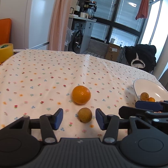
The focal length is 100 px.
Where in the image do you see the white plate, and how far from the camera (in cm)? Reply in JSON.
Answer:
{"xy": [150, 86], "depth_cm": 30.0}

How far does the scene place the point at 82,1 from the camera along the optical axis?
198.1cm

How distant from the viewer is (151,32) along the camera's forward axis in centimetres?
143.5

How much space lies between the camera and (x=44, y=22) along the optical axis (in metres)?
0.789

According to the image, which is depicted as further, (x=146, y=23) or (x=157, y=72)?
(x=146, y=23)

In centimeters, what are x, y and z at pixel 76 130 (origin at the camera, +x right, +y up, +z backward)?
(-1.2, -7.9, -16.0)

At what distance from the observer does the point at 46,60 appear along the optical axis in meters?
0.327

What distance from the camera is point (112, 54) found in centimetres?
230.0

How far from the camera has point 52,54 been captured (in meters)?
0.384

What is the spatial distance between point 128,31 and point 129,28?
8.2 centimetres

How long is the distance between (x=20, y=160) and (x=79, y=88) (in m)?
0.174

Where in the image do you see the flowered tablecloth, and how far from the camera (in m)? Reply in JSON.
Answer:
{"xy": [39, 77], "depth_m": 0.251}

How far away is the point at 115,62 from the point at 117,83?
181mm

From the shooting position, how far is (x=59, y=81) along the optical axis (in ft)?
0.834

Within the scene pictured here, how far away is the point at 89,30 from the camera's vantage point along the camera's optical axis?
214.8 cm

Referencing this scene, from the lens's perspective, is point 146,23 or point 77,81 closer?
point 77,81

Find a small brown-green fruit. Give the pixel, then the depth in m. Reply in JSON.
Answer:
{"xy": [85, 115], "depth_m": 0.170}

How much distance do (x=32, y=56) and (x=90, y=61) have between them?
23.1 cm

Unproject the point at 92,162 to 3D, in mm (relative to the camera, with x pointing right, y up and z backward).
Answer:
(5, -40, -41)

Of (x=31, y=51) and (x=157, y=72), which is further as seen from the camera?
(x=157, y=72)
